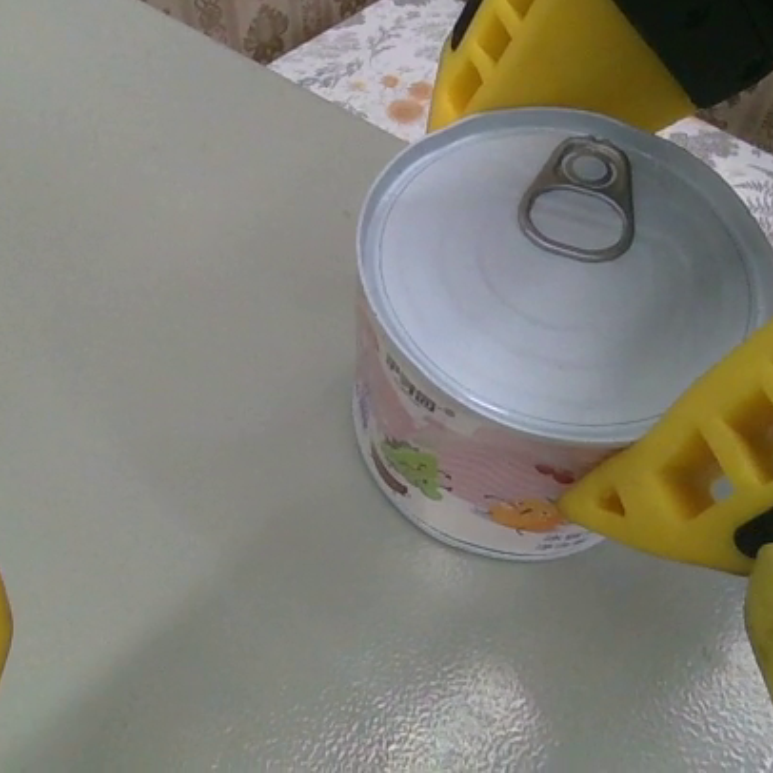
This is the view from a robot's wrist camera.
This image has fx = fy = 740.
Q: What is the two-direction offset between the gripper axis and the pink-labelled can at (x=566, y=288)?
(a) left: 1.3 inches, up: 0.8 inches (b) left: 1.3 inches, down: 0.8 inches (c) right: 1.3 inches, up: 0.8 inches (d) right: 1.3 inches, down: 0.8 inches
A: c
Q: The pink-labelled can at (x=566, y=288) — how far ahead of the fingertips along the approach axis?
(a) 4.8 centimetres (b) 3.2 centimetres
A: a
